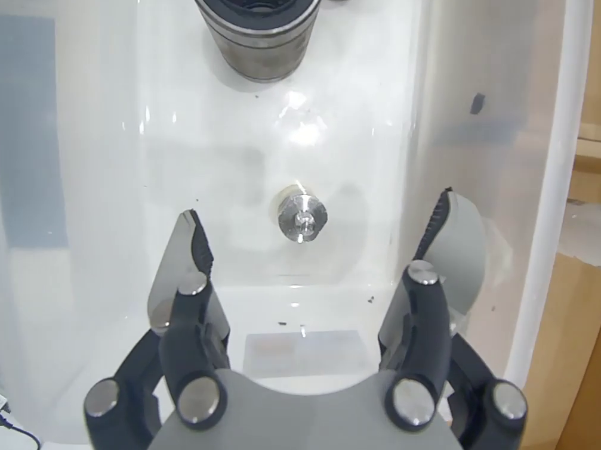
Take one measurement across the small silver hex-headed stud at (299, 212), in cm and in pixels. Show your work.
Real size ≈ 2.5 cm
Endpoints: (281, 231), (316, 196)
Size in the image = √((316 − 281)² + (231 − 196)²) = 49 px
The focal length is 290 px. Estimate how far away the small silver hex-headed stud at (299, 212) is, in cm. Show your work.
Depth = focal length × real size ÷ size in the image = 290 × 2.5 ÷ 49 = 14.8 cm
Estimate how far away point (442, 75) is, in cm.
16.4
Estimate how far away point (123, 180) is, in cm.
16.5
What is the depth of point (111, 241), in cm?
17.0
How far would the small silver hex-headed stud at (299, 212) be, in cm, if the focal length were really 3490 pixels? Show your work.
Depth = focal length × real size ÷ size in the image = 3490 × 2.5 ÷ 49 = 178.1 cm
